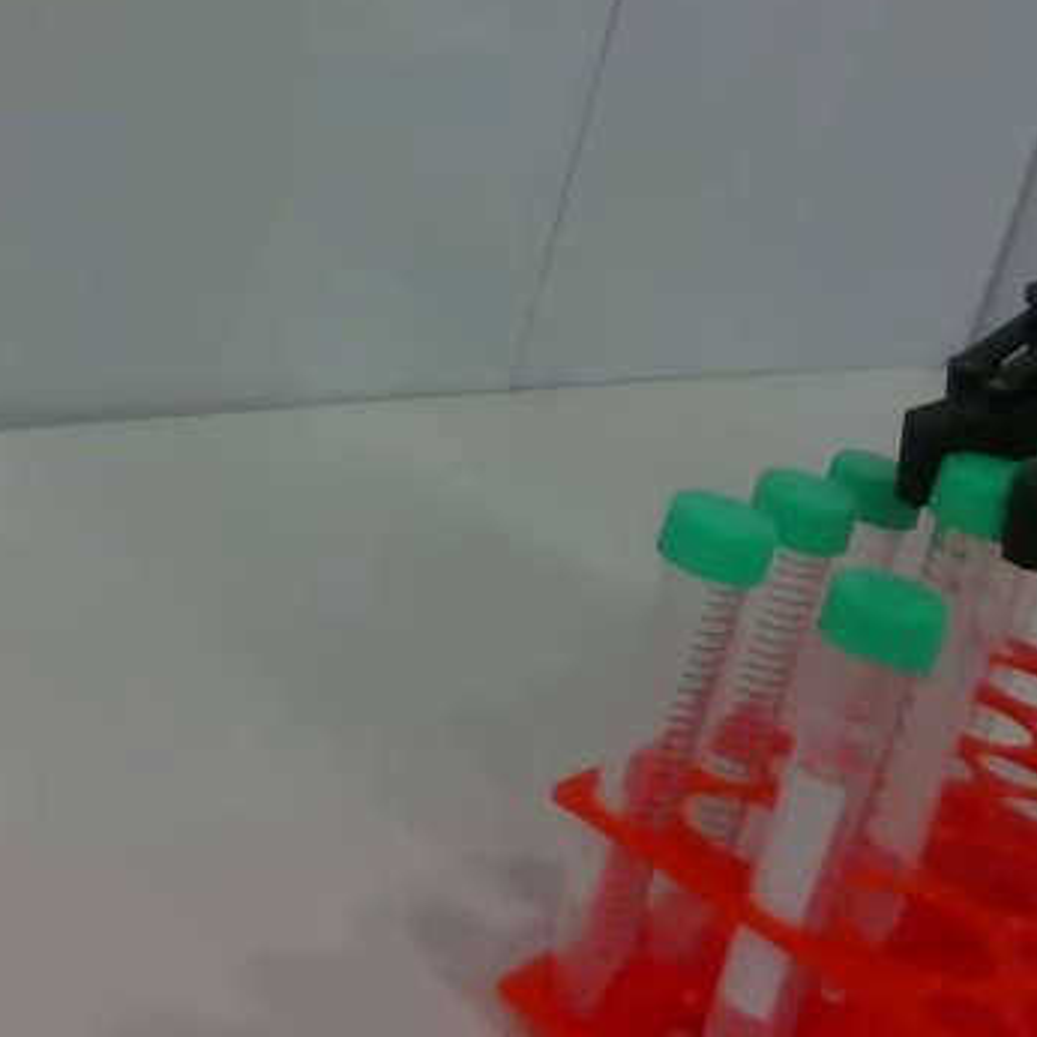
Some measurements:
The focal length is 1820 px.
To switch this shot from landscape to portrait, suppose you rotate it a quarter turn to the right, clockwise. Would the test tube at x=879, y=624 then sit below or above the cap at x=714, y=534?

below

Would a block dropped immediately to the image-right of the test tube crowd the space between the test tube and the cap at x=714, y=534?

no

